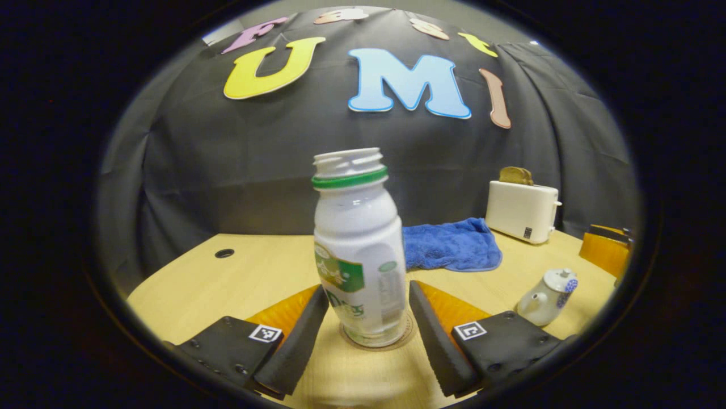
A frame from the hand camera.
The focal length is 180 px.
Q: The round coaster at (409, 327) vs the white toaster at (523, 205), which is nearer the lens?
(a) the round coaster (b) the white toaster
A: a
